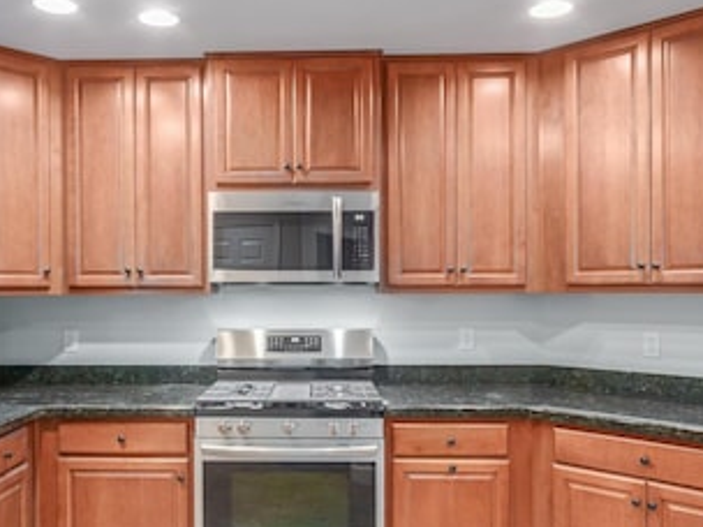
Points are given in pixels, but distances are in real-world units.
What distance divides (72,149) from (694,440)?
9.23 ft

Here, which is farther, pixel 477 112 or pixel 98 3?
pixel 477 112

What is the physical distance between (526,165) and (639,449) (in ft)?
4.34

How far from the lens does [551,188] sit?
10.5 ft

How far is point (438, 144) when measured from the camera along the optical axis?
3.23 meters

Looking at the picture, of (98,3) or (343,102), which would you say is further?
(343,102)

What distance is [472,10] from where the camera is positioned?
2.77 meters

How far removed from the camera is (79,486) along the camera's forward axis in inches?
107

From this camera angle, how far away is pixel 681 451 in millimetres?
2501

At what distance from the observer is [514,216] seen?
3.21m

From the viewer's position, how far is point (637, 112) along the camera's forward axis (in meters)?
2.95

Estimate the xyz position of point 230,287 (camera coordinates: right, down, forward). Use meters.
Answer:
(-0.60, 0.12, 3.26)

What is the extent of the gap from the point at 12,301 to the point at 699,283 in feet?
10.3

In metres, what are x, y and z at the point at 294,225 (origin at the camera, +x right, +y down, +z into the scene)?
(-0.27, -0.17, 3.07)

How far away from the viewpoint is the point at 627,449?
8.62 feet

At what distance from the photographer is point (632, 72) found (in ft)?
9.73

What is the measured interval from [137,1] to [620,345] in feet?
8.47

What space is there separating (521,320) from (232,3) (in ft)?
6.68

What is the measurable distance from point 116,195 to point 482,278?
5.69 feet

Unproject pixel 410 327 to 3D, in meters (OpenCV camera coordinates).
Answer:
(0.29, 0.33, 3.49)
